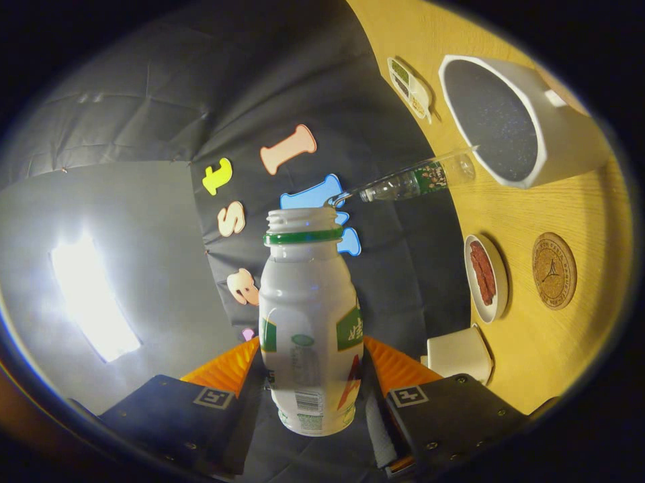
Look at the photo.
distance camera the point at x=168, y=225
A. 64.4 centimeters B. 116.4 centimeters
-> B
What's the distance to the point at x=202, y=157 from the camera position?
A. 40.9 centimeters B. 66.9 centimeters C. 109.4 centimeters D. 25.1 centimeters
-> C
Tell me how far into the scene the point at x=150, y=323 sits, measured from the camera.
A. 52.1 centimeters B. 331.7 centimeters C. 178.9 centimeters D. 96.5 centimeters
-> D
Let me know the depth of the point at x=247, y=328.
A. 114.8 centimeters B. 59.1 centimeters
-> A
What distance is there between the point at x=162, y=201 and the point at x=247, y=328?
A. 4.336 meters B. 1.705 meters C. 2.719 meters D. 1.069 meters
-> D
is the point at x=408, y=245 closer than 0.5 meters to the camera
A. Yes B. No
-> B
